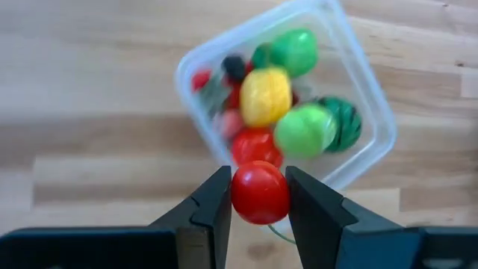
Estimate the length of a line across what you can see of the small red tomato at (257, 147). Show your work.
True span ≈ 4.3 cm
Endpoints: (231, 147), (275, 147)
Span in pixels = 275 − 231 = 44 px
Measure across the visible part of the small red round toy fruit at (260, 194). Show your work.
True span ≈ 2.5 cm
Endpoints: (258, 160), (262, 224)
Span in pixels = √((262 − 258)² + (224 − 160)²) = 64 px
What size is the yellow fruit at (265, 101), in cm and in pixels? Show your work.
True span ≈ 5.1 cm
Endpoints: (262, 69), (268, 124)
Span in pixels = √((268 − 262)² + (124 − 69)²) = 55 px
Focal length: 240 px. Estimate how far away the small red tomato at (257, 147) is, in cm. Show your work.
Depth = focal length × true span ÷ span in pixels = 240 × 4.3 ÷ 44 = 23.5 cm
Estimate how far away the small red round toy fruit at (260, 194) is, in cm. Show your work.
Depth = focal length × true span ÷ span in pixels = 240 × 2.5 ÷ 64 = 9.4 cm
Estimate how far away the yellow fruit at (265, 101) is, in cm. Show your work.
Depth = focal length × true span ÷ span in pixels = 240 × 5.1 ÷ 55 = 22.3 cm
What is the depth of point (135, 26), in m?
0.255
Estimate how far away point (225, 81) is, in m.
0.229
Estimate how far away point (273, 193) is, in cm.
9.3
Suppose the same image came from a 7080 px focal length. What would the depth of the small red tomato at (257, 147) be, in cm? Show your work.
Depth = focal length × true span ÷ span in pixels = 7080 × 4.3 ÷ 44 = 691.9 cm
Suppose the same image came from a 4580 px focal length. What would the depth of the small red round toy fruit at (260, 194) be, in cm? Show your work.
Depth = focal length × true span ÷ span in pixels = 4580 × 2.5 ÷ 64 = 178.9 cm
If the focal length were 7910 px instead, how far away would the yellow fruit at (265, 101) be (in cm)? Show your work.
Depth = focal length × true span ÷ span in pixels = 7910 × 5.1 ÷ 55 = 733.5 cm
